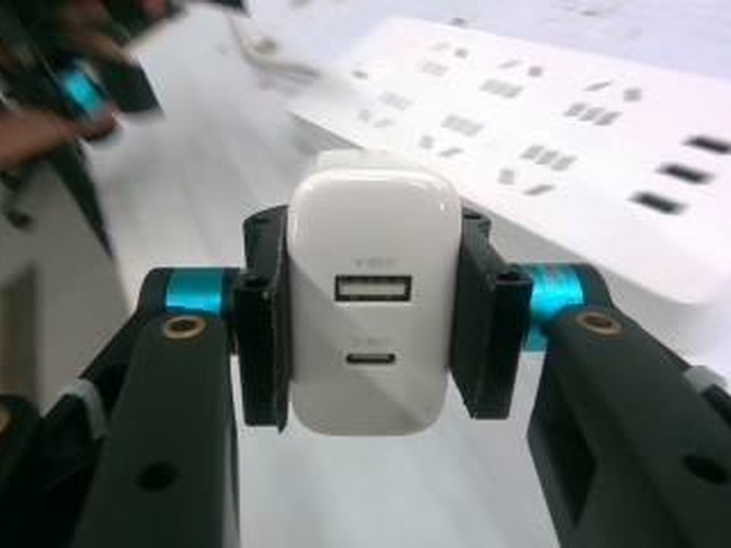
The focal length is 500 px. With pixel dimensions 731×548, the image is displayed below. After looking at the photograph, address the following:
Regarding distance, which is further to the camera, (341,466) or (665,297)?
(341,466)

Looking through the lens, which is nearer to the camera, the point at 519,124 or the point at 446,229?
the point at 446,229

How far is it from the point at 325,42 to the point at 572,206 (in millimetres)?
255

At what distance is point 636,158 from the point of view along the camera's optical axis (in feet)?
0.579

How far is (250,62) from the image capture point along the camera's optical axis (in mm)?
382

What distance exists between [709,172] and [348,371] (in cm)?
13.7

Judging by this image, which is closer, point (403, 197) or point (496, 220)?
point (403, 197)

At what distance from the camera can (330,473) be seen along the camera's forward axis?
17.8cm

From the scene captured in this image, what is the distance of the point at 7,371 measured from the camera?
57.39 inches

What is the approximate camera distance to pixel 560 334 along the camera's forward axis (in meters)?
0.077

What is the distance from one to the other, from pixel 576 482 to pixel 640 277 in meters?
0.100

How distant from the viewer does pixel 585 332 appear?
0.077 m

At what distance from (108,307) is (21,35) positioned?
1.450 meters

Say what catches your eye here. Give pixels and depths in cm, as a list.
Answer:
- white charger (371, 302): 10.0 cm

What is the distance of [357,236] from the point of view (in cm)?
9.5

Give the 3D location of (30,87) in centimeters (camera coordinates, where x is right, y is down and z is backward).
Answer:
(-13.6, -7.6, -19.0)

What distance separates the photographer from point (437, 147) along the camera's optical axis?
0.697 feet

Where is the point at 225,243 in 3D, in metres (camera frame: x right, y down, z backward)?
(-0.078, -0.017, -0.270)
